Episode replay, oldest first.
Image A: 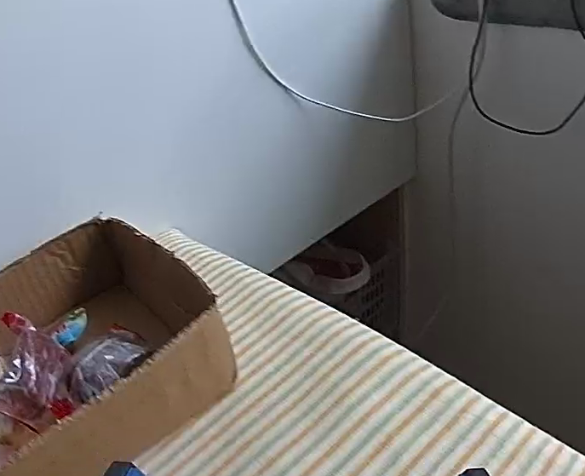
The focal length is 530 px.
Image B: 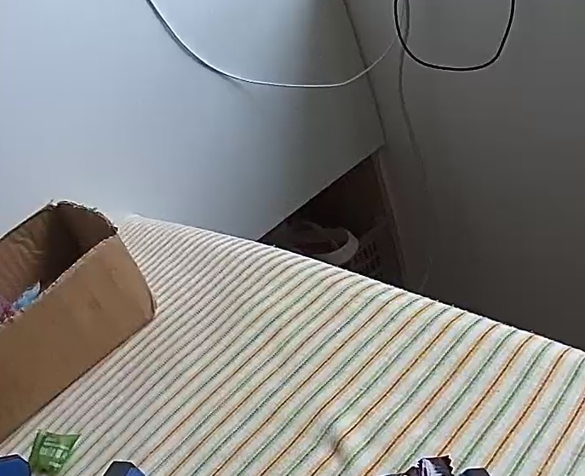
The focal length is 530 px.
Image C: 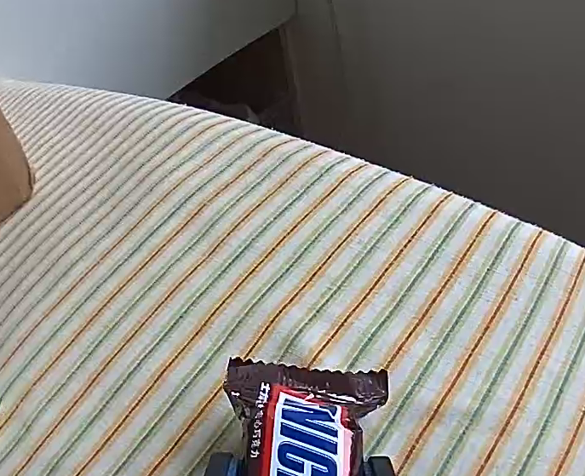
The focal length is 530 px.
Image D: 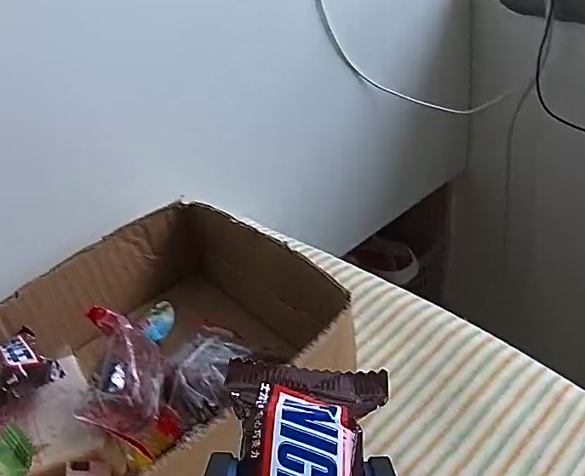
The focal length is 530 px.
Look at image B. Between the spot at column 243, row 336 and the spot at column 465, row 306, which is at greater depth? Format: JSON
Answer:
{"answer": "spot at column 465, row 306"}
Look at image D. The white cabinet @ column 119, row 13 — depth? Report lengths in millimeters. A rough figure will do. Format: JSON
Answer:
{"answer_mm": 324}
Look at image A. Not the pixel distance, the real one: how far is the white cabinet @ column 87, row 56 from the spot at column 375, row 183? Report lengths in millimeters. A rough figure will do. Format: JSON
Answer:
{"answer_mm": 425}
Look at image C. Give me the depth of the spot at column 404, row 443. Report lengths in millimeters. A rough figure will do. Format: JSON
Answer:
{"answer_mm": 130}
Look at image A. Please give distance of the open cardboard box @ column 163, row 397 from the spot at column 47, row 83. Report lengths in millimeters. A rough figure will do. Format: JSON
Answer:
{"answer_mm": 262}
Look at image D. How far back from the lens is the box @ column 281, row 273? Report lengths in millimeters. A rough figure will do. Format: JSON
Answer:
{"answer_mm": 299}
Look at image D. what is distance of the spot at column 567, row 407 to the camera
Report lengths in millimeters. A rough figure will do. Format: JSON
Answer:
{"answer_mm": 248}
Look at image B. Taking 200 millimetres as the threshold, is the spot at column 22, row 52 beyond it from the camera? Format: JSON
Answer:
{"answer": true}
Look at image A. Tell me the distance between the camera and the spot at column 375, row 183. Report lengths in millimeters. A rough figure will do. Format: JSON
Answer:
{"answer_mm": 700}
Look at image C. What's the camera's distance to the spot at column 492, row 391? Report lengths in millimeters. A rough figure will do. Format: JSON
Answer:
{"answer_mm": 136}
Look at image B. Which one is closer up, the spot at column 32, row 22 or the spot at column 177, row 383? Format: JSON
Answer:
{"answer": "spot at column 177, row 383"}
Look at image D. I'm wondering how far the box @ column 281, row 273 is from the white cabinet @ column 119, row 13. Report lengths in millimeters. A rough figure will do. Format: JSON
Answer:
{"answer_mm": 211}
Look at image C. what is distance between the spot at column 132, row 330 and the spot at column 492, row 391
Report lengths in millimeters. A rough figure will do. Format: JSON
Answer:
{"answer_mm": 116}
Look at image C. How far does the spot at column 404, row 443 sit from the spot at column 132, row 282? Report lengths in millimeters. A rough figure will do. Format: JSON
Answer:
{"answer_mm": 111}
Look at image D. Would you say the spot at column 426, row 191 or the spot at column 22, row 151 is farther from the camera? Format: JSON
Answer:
{"answer": "spot at column 426, row 191"}
